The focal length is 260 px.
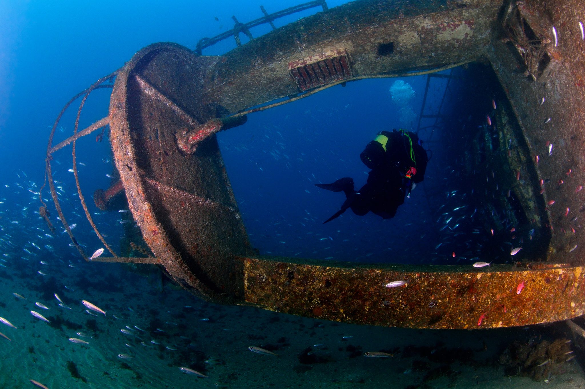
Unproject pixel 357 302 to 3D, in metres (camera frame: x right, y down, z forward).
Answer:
(0.68, 1.12, 2.66)

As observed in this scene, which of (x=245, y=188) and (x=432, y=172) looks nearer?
(x=432, y=172)

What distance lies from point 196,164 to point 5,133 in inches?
3720

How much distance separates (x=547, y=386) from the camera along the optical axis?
373 cm

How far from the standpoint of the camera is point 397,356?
508 centimetres

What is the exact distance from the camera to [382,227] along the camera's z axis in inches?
1002

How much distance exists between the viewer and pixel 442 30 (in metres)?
4.62

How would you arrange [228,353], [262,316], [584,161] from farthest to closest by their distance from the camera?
[262,316]
[228,353]
[584,161]

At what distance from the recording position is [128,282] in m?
12.3

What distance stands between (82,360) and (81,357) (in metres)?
0.13

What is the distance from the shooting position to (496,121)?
5535mm

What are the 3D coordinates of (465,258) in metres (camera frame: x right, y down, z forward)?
(5.49, 2.03, 8.18)

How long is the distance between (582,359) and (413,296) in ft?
13.0

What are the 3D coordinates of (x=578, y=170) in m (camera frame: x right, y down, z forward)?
(3.73, -0.32, 3.36)

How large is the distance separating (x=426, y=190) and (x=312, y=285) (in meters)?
13.9

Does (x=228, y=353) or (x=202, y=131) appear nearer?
(x=202, y=131)

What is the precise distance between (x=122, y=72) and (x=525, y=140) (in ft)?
20.3

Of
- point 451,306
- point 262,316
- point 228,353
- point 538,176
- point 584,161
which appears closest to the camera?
point 451,306

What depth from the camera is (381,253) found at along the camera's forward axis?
17016 mm

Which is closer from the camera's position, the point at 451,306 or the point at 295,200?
the point at 451,306

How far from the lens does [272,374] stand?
16.2ft

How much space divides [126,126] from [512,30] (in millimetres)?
5999

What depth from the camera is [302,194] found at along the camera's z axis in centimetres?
4878
